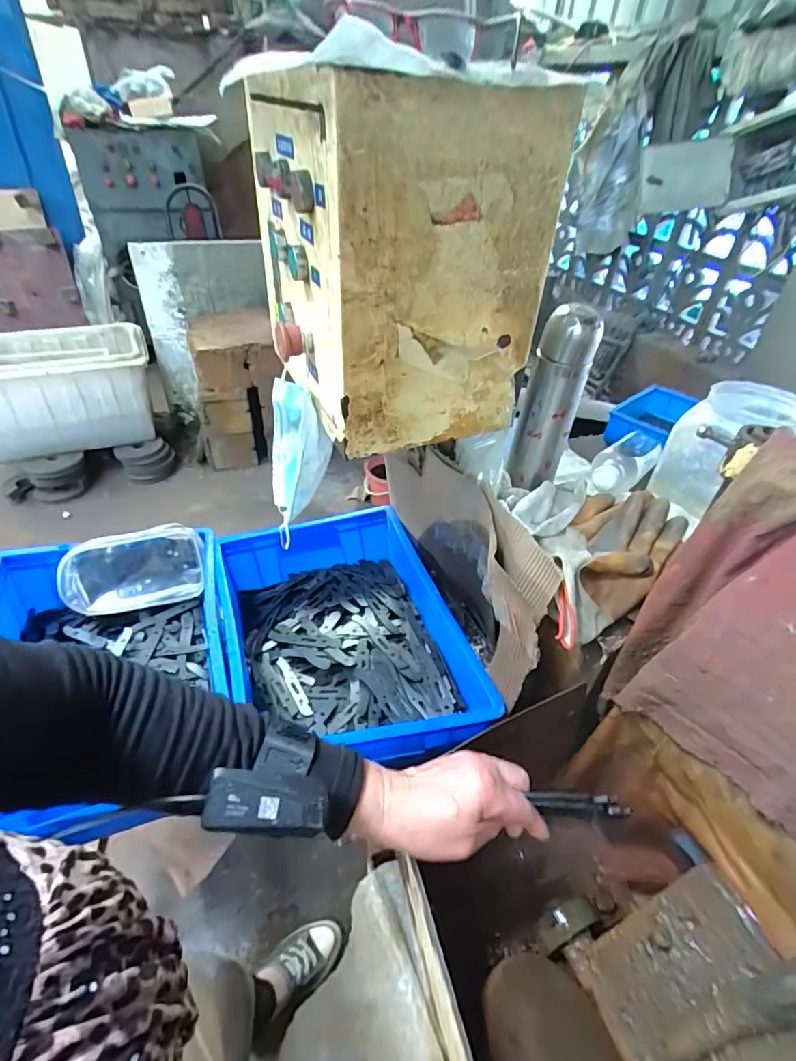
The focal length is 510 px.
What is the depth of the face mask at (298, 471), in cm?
61.7
